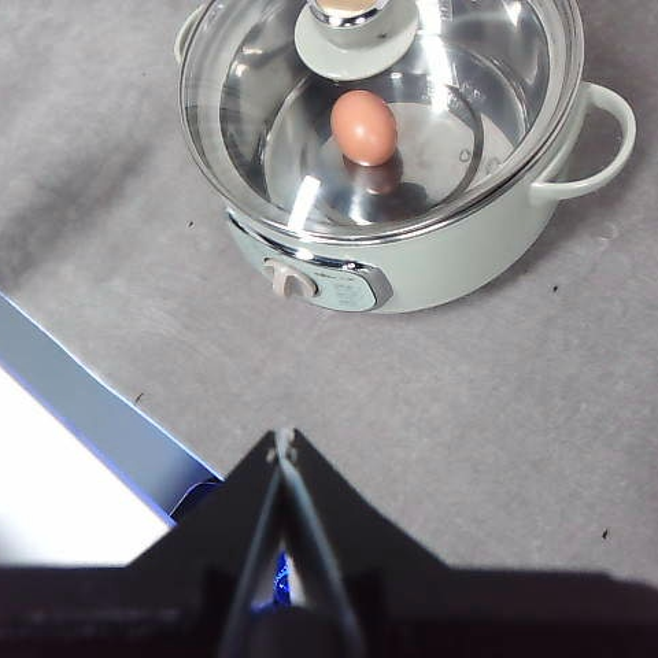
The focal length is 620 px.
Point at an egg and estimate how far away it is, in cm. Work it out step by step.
Position in the image: (362, 119)
Edges: (363, 91), (363, 165)
Apparent span = 165 - 91 = 74 px
True span: about 5.1 cm
Distance = focal length * true span / apparent span = 620 * 5.1 / 74 = 42.7 cm
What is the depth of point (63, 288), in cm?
55.7
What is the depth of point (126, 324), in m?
0.528
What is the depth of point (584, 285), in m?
0.439
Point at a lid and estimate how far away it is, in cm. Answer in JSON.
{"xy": [479, 82], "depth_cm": 43.6}
